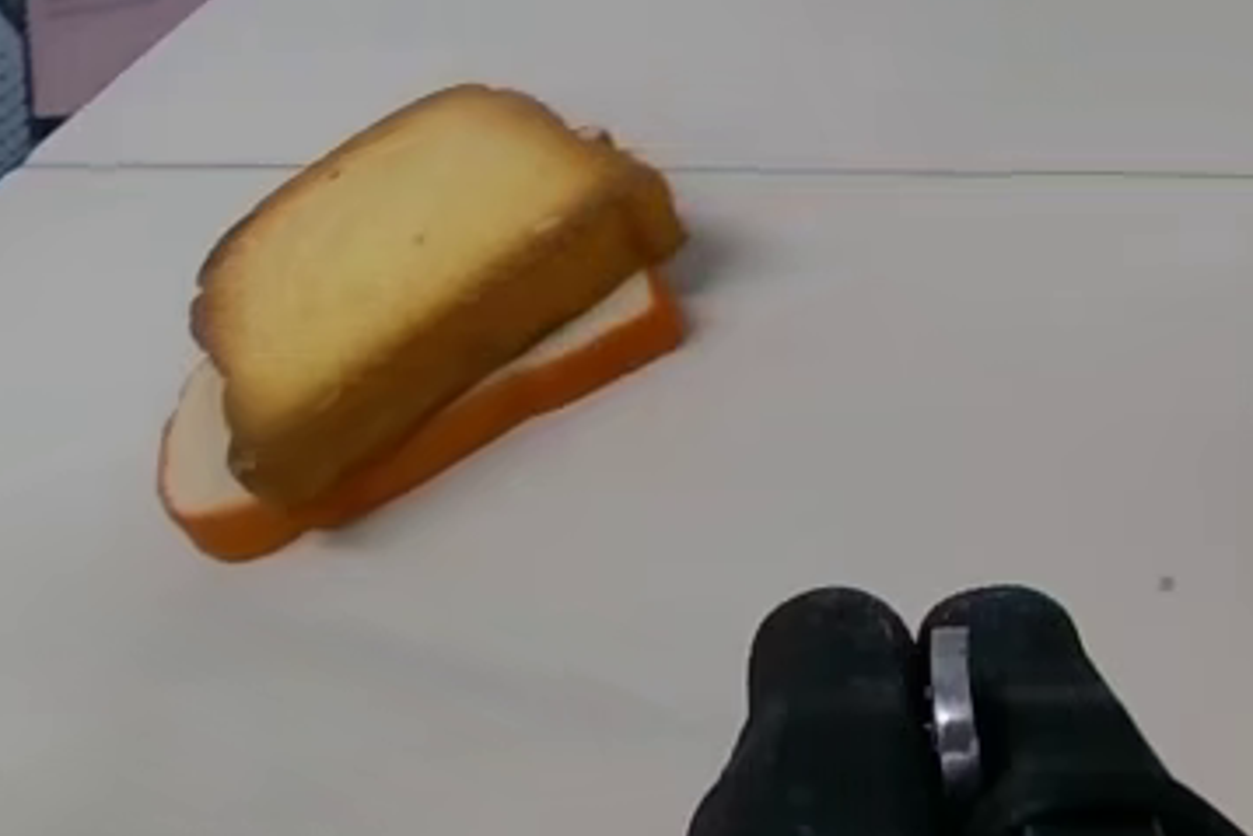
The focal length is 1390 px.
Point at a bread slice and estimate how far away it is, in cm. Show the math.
Location: (463, 229)
Opposite edges: (222, 396), (596, 137)
Size in pixels = √((596 - 222)² + (396 - 137)²) = 455 px
Actual size ≈ 10.7 cm
Depth = focal length × actual size / size in pixels = 1390 × 10.7 / 455 = 32.7 cm
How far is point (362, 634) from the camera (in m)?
0.29
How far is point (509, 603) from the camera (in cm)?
27.8
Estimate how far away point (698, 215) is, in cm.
35.1
